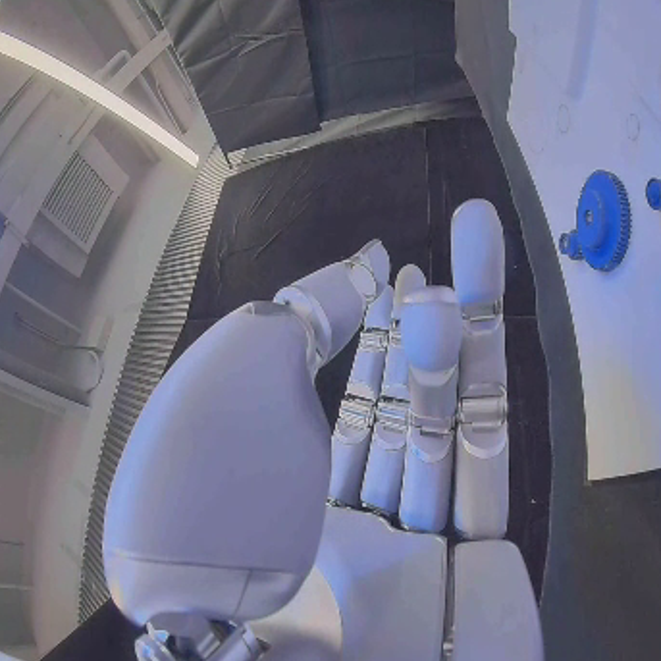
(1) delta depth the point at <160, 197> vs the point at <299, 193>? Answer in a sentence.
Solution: Relative to the camera, the point at <160, 197> is deeper than the point at <299, 193> by 0.517 metres.
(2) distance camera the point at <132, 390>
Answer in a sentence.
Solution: From the viewpoint of this photo, the point at <132, 390> is 1.003 metres away.
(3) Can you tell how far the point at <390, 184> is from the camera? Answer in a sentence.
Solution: By my estimate, the point at <390, 184> is 0.921 metres from the camera.
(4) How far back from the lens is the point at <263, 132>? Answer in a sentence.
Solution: The estimated depth of the point at <263, 132> from the camera is 1.159 metres.
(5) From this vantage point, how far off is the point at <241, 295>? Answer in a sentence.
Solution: By my estimate, the point at <241, 295> is 0.951 metres from the camera.
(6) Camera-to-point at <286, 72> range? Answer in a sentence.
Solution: Seen from the camera, the point at <286, 72> lies at a depth of 0.936 metres.
